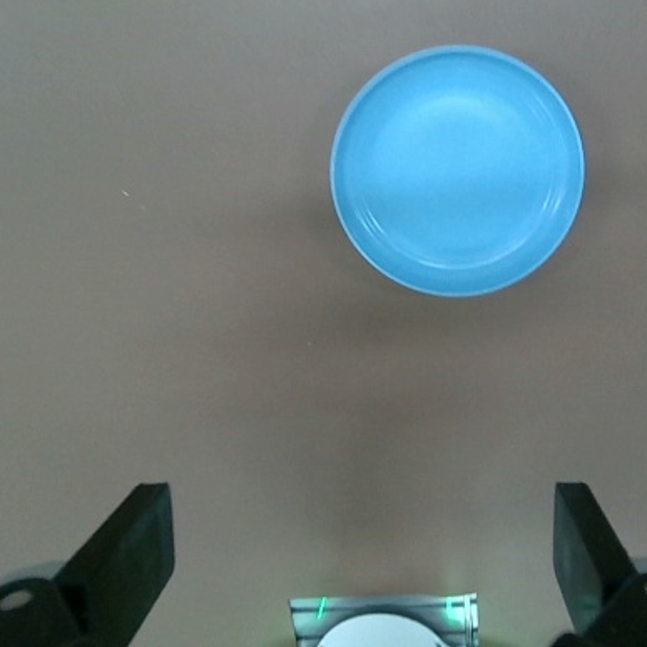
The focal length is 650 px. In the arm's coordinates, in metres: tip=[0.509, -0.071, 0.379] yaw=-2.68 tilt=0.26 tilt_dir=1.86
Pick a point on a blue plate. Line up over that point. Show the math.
Blue plate: pixel (458, 149)
Going straight down, the gripper lands at: (414, 171)
Gap right in the picture ~ 0.037 m
Gap up in the picture ~ 0.018 m
Picture right, in the arm's axes = (cos(yaw), sin(yaw)) = (cos(-2.68), sin(-2.68)) = (-0.895, -0.445)
Picture up, in the arm's axes = (-sin(yaw), cos(yaw)) = (0.445, -0.895)
Move = gap right * picture right + gap up * picture up = 0.037 * (-0.895, -0.445) + 0.018 * (0.445, -0.895) = (-0.025, -0.033) m
Goal = tip + move = (0.509, -0.071) + (-0.025, -0.033) = (0.484, -0.104) m
Length of the move = sqrt((-0.025)**2 + (-0.033)**2) = 0.041 m
Already lined up (within 0.02 m)? 0.041 >= 0.02, so no
